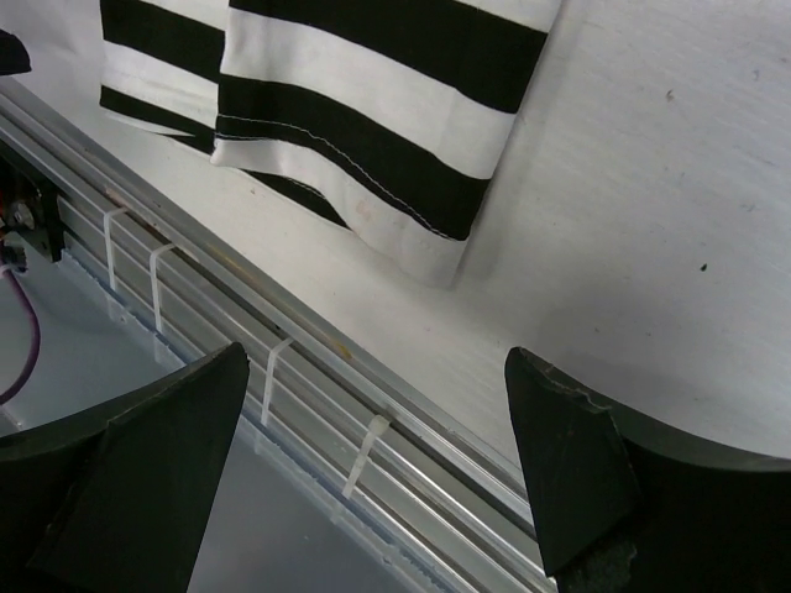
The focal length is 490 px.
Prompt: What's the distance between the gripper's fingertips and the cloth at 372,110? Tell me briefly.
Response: Approximately 7.9 cm.

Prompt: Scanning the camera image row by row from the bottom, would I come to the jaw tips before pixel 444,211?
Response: Yes.

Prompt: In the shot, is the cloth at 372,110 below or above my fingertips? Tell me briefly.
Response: The cloth at 372,110 appears above the fingertips in the shot.

